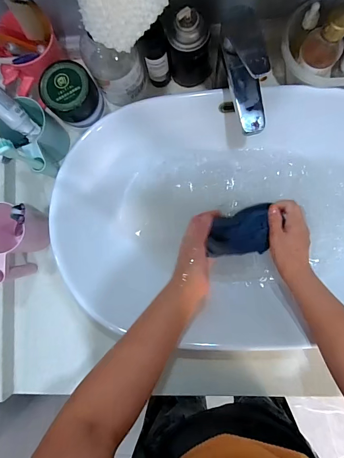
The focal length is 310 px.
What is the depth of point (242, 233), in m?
0.465
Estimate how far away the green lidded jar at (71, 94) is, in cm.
46.3
